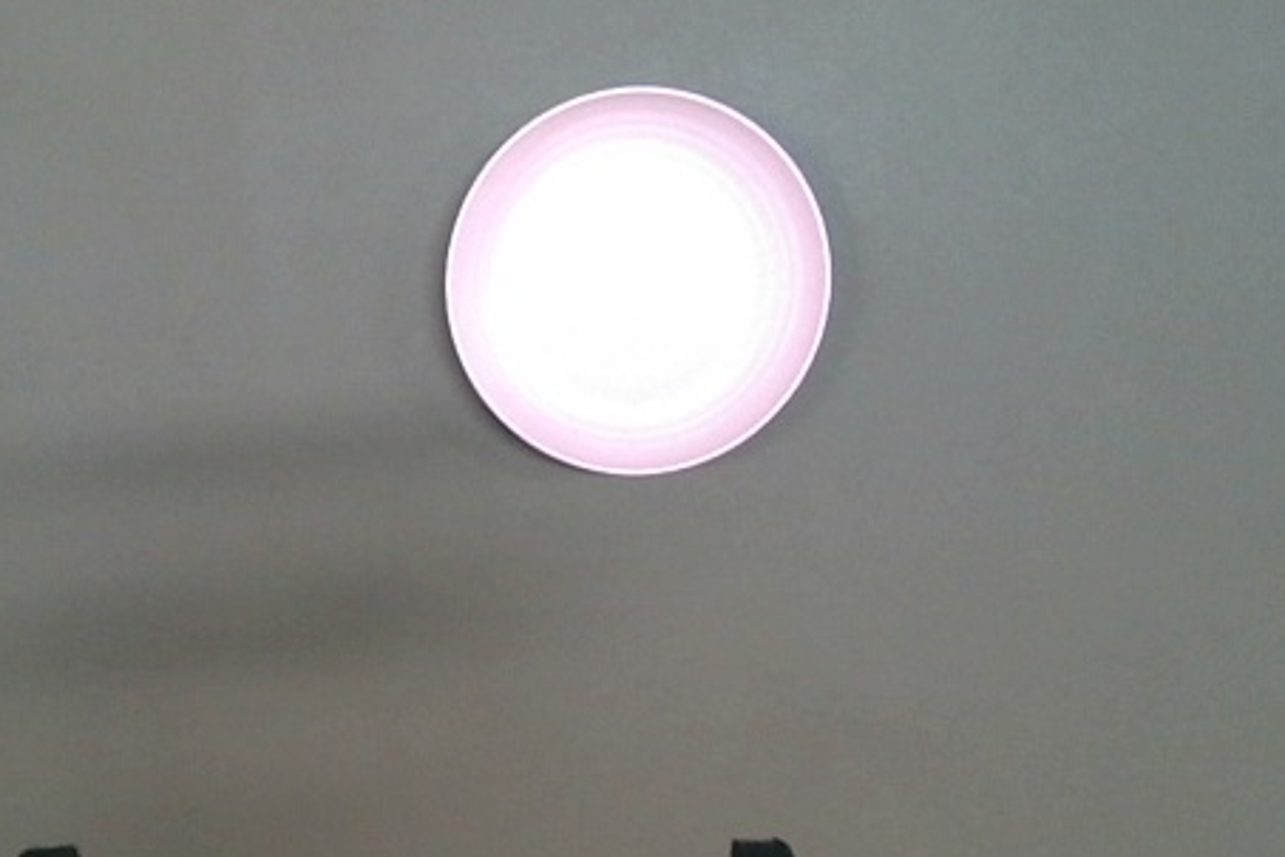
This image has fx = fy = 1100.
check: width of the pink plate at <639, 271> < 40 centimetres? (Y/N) Y
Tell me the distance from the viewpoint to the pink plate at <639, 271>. around 57.5 centimetres
